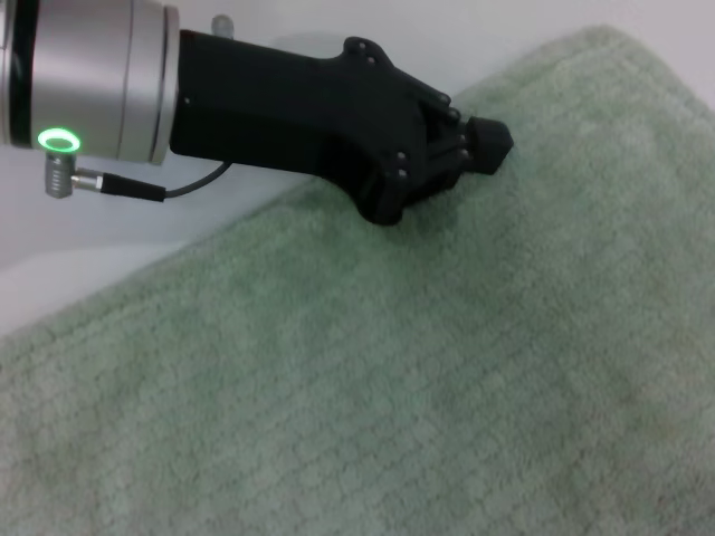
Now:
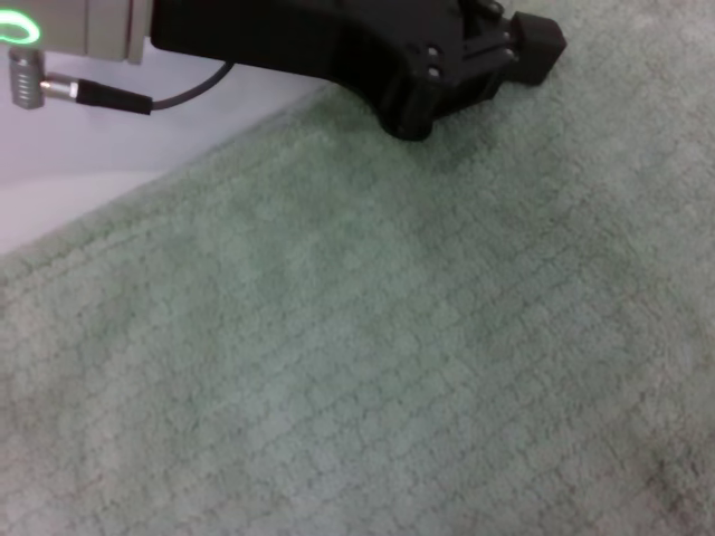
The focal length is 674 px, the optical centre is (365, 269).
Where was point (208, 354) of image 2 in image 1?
[209, 413]
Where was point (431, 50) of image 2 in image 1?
[400, 154]
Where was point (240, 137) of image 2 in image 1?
[241, 222]
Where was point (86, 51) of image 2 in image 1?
[117, 157]
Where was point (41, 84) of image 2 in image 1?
[72, 178]
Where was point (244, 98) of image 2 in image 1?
[244, 187]
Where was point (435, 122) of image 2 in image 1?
[405, 209]
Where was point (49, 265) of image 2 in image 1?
[71, 333]
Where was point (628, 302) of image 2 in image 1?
[571, 371]
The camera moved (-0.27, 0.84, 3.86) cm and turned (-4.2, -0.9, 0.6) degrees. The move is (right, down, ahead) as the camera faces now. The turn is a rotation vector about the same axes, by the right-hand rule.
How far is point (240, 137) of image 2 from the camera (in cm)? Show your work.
Same point in image 1: (241, 222)
Lens distortion: small
Without the rotation = (241, 222) rotated by (4.2, 0.9, -0.6) degrees = (250, 173)
Disparity in y = 173 - 137 = 36 px
Pixels from centre = 173 - 269 = -96 px
Depth = (focal length · move down - pixels from centre · move ahead) / disparity = (674 · 0.84 - (-96) · 3.86) / 36 = (566.16 - (-370.56)) / 36 = 936.72 / 36 = 26.0 cm
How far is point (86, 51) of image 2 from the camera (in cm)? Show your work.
Same point in image 1: (117, 157)
Lens distortion: small
Without the rotation = (117, 157) rotated by (4.2, 0.9, -0.6) degrees = (124, 109)
Disparity in y = 109 - 51 = 58 px
Pixels from centre = 109 - 269 = -160 px
Depth = (focal length · move down - pixels from centre · move ahead) / disparity = (674 · 0.84 - (-160) · 3.86) / 58 = (566.16 - (-617.6)) / 58 = 1183.76 / 58 = 20.4 cm
